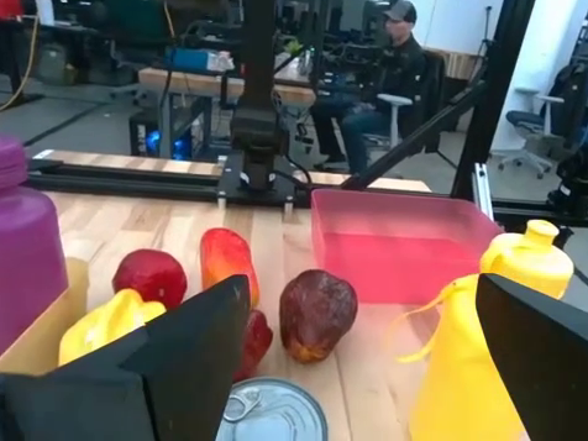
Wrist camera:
Tell me the along-axis distance from the gripper's tips to the purple bottle. Measure in centimetres. Leave out the unit.
=> 15.0
How far must I push the gripper forward so the fingertips line up with the red fruit at <151, 273> in centimetres? Leave out the unit.
=> 23.6
does the tool need to go right to center on the red fruit at <151, 273>
True or false?
=> False
How far do I shift left or right to line up with the purple bottle in centimetres?
=> left: 24.0
